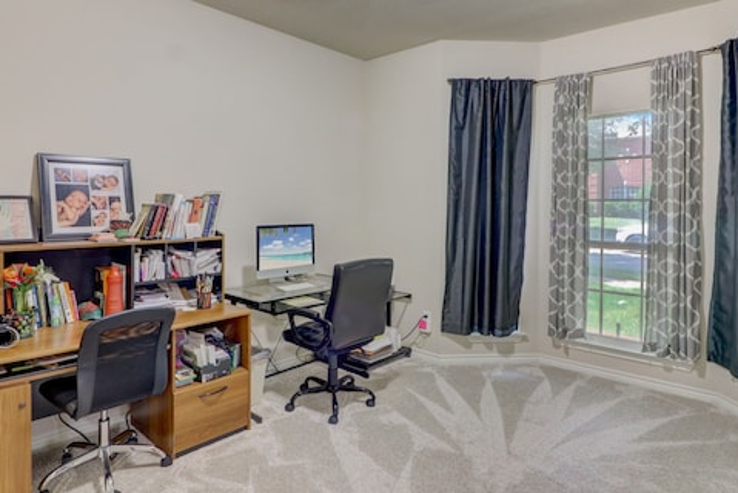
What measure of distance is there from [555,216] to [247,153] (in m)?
2.46

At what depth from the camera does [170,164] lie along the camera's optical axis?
2931 mm

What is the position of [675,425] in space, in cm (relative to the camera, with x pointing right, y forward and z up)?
(184, 290, -107)

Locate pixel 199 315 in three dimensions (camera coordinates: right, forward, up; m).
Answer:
(-0.97, 2.62, -0.38)

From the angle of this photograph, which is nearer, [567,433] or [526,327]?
[567,433]

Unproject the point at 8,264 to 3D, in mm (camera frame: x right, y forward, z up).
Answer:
(-1802, 2265, -85)

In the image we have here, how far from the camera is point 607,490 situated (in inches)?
88.5

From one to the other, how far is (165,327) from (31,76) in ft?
5.00

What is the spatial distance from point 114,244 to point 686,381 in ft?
12.5

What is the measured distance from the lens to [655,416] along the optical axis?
9.90 feet

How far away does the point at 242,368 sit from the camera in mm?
2718

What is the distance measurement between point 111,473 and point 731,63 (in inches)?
164

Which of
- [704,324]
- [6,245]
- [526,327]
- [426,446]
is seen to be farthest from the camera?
[526,327]

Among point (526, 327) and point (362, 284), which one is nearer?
point (362, 284)

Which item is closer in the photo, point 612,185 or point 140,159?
point 140,159

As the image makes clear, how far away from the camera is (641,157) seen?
342 centimetres

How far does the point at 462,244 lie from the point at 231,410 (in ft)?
7.06

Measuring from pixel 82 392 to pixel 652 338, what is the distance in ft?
11.6

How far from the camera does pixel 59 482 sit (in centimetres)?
220

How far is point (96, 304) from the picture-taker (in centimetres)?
251

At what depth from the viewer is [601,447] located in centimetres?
263

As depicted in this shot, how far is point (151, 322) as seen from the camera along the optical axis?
7.05ft

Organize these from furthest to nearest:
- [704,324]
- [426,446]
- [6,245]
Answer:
[704,324] → [426,446] → [6,245]
